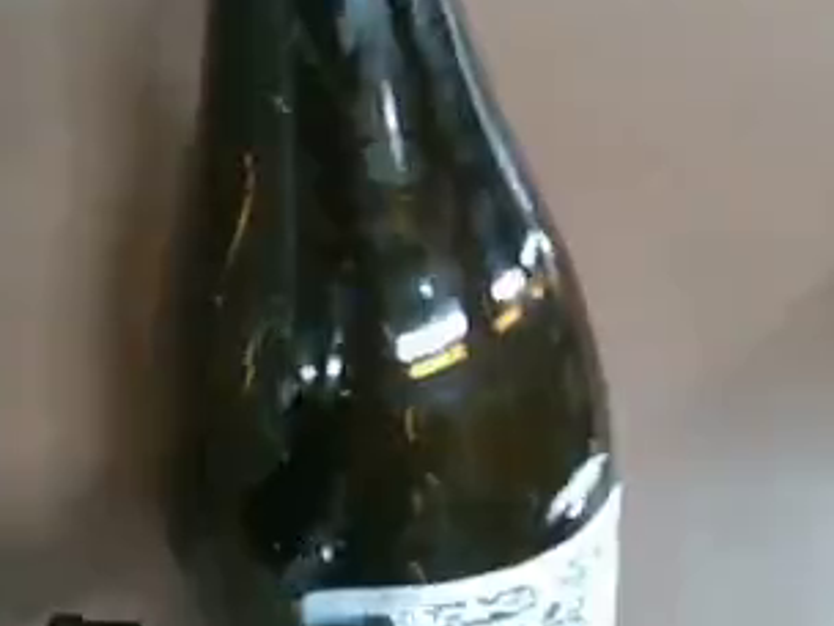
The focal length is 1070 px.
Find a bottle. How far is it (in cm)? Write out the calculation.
Pixel: (393, 402)
Endpoints: (182, 245), (561, 245)
Size in pixels = 561 - 182 = 379 px
Actual size ~ 6.1 cm
Distance = focal length * actual size / size in pixels = 1070 * 6.1 / 379 = 17.2 cm
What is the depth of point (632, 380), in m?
0.32
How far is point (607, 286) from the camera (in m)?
0.30
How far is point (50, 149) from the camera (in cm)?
19.3
